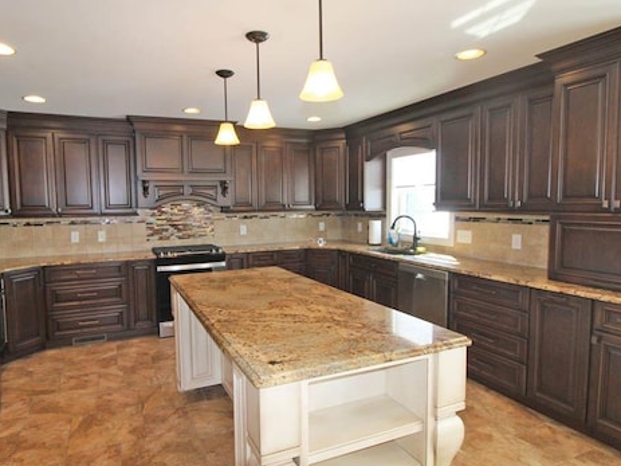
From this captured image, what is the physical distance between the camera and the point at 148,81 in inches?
126

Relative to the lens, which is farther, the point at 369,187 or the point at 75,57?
the point at 369,187

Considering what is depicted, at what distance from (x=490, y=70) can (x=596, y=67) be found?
0.70m

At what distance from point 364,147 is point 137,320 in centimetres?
327

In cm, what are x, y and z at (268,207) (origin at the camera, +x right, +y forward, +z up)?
(-54, 536, 32)

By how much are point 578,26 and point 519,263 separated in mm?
1808

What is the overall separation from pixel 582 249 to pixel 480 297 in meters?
0.74

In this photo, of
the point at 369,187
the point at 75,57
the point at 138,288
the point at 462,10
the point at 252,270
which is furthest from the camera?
the point at 369,187

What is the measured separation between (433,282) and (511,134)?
1.29m

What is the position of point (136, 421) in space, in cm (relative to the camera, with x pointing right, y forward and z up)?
(-117, 273, -126)

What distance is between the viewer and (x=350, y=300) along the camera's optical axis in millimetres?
2351

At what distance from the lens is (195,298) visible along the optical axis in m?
2.33

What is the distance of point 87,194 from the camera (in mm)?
4434

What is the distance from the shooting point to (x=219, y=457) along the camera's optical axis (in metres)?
2.38

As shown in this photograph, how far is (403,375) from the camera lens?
1.85m

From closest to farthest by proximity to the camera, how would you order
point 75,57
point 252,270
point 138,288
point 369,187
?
point 75,57 → point 252,270 → point 138,288 → point 369,187

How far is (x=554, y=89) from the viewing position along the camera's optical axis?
298 cm

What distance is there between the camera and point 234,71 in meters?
3.02

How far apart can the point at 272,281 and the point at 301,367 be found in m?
1.46

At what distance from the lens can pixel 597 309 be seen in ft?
8.63

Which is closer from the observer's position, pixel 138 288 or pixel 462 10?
pixel 462 10

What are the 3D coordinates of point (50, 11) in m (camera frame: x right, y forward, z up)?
(-1.27, 2.00, 1.08)

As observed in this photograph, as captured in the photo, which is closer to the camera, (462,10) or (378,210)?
(462,10)
